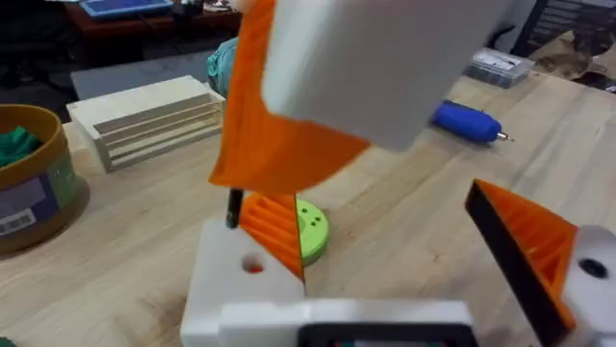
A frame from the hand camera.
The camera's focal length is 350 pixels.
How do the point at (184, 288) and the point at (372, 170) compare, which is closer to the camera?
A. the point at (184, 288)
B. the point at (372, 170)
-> A
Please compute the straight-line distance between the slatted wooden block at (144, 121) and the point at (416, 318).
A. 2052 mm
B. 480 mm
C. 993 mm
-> B
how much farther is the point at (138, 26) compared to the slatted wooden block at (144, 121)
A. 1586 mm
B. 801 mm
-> B
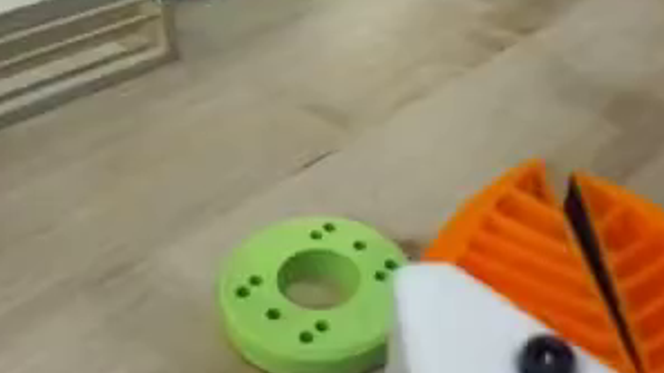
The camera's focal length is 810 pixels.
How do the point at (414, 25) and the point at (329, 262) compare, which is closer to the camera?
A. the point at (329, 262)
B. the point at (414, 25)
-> A
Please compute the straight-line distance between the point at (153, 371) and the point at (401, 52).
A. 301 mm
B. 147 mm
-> A
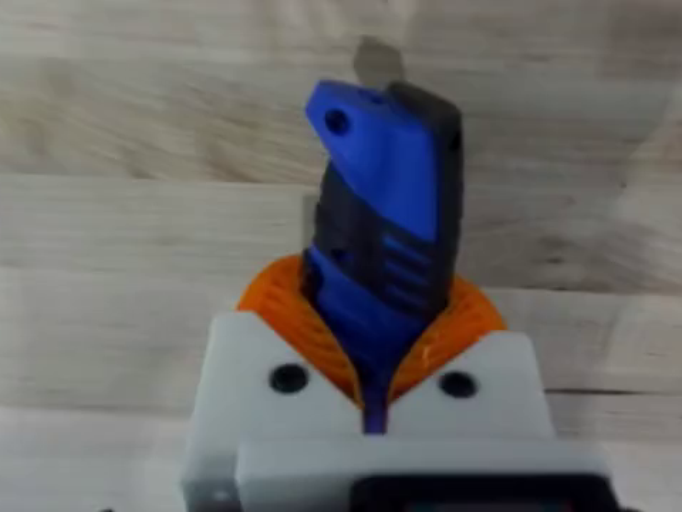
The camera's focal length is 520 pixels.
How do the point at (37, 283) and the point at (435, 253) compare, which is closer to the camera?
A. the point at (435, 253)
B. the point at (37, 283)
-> A
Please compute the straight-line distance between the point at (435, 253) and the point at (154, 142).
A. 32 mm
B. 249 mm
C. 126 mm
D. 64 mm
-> C
